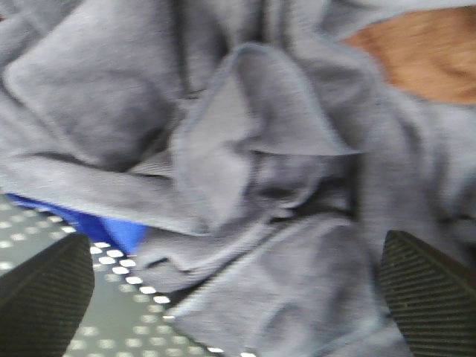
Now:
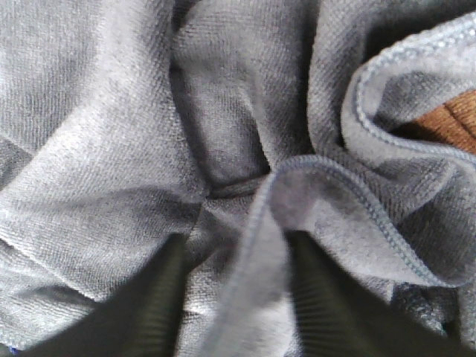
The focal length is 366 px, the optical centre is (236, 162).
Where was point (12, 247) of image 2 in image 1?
[25, 104]
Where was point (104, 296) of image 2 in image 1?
[93, 159]
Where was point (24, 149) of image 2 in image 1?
[41, 27]
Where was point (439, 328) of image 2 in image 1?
[344, 202]
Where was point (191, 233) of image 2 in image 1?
[167, 125]
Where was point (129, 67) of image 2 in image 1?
out of view
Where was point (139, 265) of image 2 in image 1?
[123, 143]
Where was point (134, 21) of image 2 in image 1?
out of view
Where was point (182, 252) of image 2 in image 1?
on the gripper
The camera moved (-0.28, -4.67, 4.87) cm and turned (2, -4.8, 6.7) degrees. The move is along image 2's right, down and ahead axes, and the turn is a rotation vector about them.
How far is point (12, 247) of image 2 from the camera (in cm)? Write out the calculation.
In image 1: (25, 104)
Lens distortion: small
Corrected for the turn = (25, 104) rotated by (-2, 4.8, -6.7) degrees = (60, 141)
Disparity in y = 141 - 247 = -106 px
Pixels from centre = 141 - 162 = -21 px
Depth = (focal length × move down - pixels from centre × move ahead) / disparity = (366 × (-4.67) - (-21) × 4.87) / (-106) = (-1709.22 - (-102.27)) / (-106) = -1606.95 / (-106) = 15.2 cm
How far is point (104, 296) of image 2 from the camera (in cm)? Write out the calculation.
In image 1: (93, 159)
Lens distortion: small
Corrected for the turn = (93, 159) rotated by (-2, 4.8, -6.7) degrees = (128, 186)
Disparity in y = 186 - 296 = -110 px
Pixels from centre = 186 - 162 = 24 px
Depth = (focal length × move down - pixels from centre × move ahead) / disparity = (366 × (-4.67) - 24 × 4.87) / (-110) = (-1709.22 - 116.88) / (-110) = -1826.1 / (-110) = 16.6 cm
